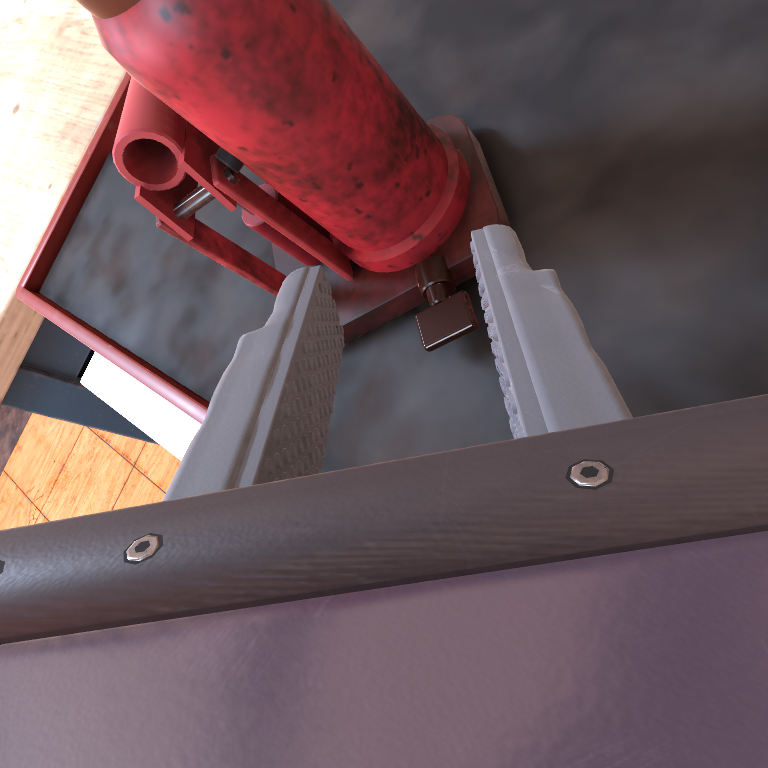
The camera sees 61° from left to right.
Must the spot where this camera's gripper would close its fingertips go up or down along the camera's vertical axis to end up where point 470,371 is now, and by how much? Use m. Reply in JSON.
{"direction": "down", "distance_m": 0.022}

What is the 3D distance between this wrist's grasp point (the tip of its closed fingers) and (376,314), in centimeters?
8.5

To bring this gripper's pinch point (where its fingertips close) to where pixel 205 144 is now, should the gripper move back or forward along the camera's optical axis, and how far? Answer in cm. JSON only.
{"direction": "forward", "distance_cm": 3.6}

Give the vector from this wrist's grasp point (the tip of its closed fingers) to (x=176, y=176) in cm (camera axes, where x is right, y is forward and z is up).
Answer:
(-7.4, 3.0, 4.1)

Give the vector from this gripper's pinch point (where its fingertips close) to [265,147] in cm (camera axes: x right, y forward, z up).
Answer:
(-4.1, 1.4, 4.4)

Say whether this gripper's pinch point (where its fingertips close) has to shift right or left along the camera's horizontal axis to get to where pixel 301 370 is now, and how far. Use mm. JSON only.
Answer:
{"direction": "left", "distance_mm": 23}

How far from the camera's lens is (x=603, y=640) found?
51mm

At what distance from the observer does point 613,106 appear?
0.247 meters

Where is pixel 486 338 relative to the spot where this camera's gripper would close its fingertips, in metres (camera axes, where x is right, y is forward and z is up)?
(0.033, 0.065, -0.010)

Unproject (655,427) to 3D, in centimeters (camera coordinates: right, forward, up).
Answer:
(3.0, 7.2, -0.5)

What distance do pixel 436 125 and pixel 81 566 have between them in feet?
0.796

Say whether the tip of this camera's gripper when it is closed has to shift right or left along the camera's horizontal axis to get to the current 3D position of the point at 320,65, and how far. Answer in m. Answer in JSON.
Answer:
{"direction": "left", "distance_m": 0.024}

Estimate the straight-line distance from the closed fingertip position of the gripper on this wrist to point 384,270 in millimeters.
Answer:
82

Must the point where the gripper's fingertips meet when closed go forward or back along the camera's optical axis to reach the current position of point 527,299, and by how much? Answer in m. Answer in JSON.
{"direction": "back", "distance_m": 0.054}

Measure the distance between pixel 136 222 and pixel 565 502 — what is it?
0.391m

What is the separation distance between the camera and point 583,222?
0.240 metres

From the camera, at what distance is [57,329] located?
2.265 feet

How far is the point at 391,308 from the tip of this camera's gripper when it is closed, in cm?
8.3

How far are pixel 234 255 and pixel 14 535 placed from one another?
0.599 ft

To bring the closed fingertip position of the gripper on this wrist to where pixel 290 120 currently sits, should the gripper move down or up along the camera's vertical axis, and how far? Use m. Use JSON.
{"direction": "up", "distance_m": 0.049}
